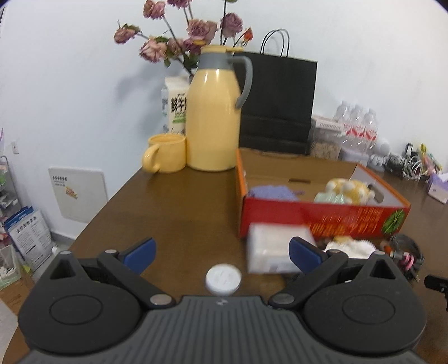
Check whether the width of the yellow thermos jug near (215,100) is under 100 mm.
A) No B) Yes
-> A
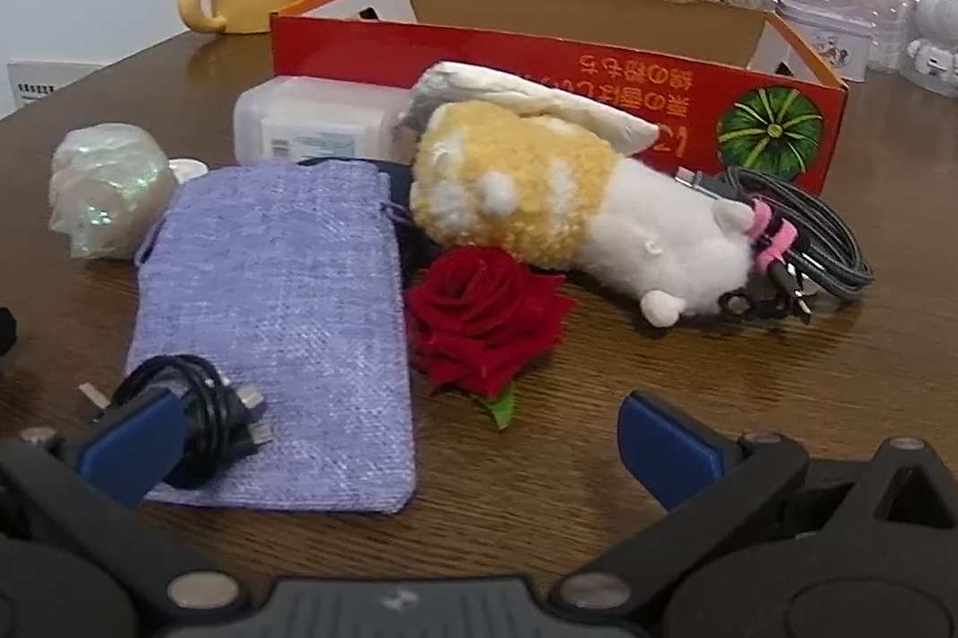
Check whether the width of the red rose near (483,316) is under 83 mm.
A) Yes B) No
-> A
